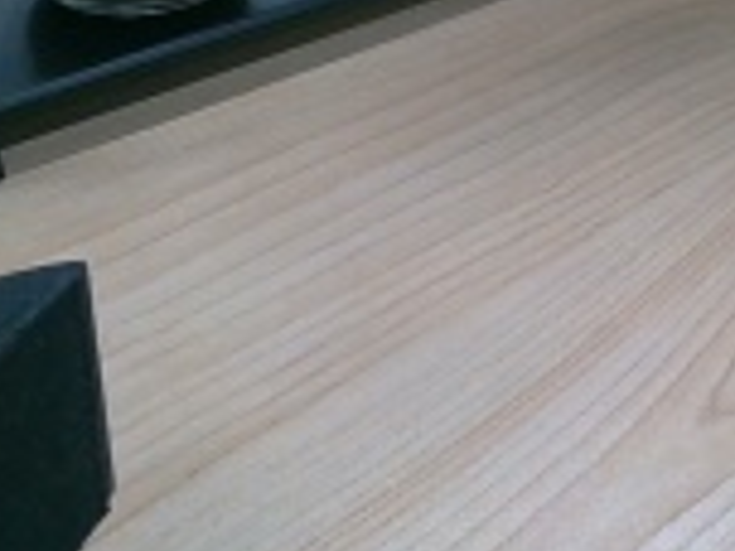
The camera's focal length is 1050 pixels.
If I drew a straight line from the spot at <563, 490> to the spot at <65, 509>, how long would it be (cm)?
Best guess: 12.6 cm.
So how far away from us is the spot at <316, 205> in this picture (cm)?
Maybe 26.5 cm.
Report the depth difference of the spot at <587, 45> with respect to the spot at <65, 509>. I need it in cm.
It's 24.7 cm deeper.
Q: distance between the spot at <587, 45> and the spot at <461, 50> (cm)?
approx 4.3 cm
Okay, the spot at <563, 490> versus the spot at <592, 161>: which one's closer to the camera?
The closer one is the spot at <563, 490>.
